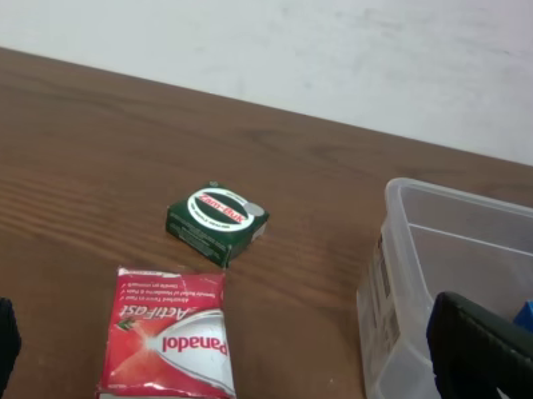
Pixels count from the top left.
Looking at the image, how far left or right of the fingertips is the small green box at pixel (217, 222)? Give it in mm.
right by 3 millimeters
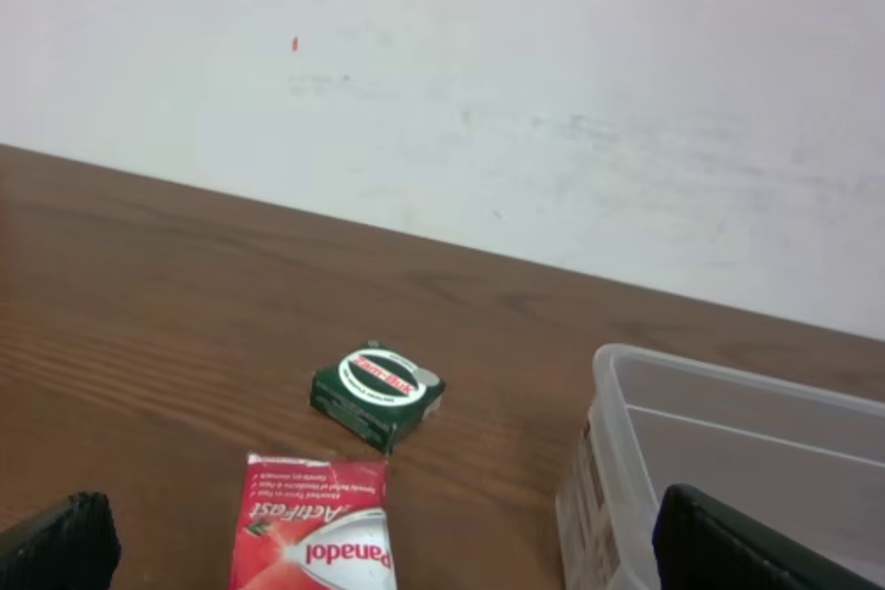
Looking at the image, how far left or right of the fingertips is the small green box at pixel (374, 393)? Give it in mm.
right by 1 millimeter
